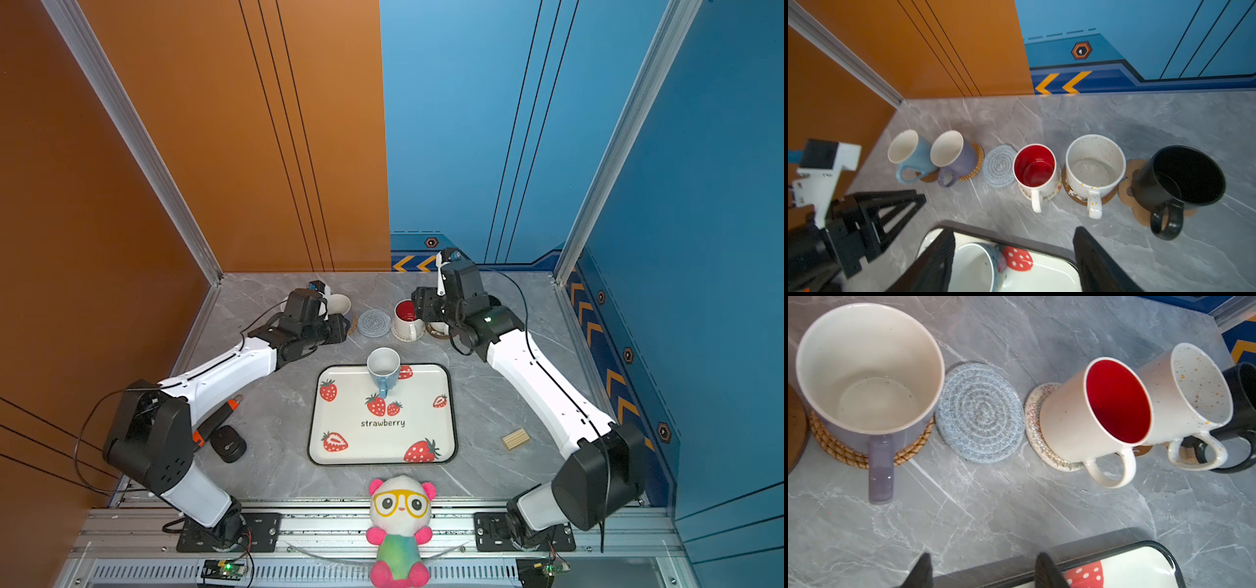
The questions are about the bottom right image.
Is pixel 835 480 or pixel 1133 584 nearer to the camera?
pixel 835 480

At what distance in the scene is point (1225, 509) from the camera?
0.435 m

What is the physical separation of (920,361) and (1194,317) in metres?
0.619

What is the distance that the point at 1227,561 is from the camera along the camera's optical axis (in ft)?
1.324

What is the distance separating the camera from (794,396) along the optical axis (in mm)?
185

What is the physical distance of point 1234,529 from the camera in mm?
431

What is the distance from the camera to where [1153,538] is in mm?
351

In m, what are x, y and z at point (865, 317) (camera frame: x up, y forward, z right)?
(0.081, 0.157, -0.109)

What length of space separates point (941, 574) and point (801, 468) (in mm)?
144

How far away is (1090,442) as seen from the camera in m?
0.252

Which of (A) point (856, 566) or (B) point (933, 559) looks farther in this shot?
(B) point (933, 559)

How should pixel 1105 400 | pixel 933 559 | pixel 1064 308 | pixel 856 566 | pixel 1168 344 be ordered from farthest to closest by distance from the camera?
pixel 1168 344 → pixel 1064 308 → pixel 1105 400 → pixel 933 559 → pixel 856 566

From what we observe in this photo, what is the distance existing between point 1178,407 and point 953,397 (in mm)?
229

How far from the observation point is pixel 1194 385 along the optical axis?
33.6 cm

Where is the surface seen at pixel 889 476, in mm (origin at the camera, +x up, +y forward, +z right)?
(-20, 148, -83)

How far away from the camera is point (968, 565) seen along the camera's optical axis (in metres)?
0.232

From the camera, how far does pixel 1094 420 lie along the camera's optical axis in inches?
9.17

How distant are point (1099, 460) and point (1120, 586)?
13.1 cm

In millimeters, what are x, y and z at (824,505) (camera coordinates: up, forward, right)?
(-49, 188, -161)

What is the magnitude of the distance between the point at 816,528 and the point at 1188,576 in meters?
0.417

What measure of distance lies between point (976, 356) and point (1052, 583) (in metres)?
0.262

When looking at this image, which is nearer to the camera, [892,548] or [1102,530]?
[892,548]

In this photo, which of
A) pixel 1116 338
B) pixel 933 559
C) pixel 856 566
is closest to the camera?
pixel 856 566
